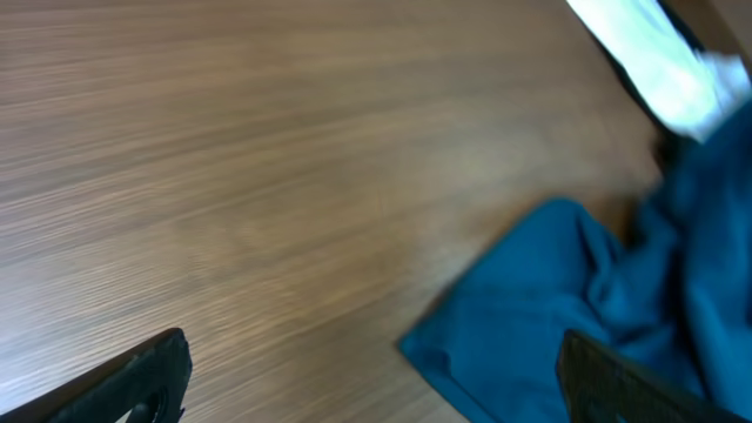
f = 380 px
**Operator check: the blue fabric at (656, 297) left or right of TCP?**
Pretty sure it's right.

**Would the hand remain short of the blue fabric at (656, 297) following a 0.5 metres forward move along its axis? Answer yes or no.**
no

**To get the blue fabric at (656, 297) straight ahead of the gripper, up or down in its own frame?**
Shift down.

